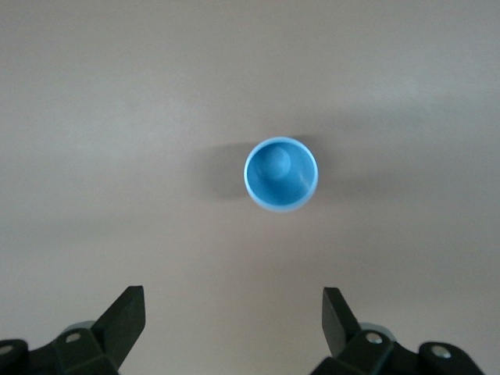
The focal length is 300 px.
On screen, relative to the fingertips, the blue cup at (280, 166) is higher.
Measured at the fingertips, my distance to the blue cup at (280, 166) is 0.272 m.
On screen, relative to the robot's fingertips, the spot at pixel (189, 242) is higher.
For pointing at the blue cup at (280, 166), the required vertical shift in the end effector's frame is up.
